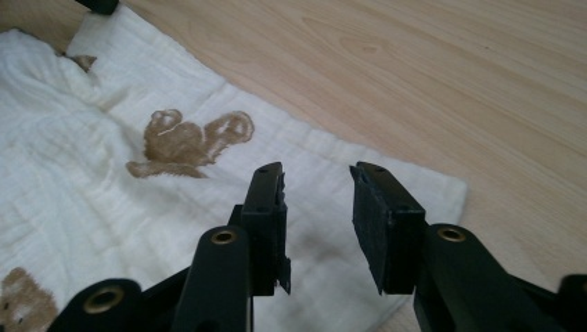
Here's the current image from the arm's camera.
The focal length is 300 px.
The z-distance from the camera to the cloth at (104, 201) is 16 cm.
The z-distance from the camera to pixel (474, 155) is 16 cm.
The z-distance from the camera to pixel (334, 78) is 20 cm.
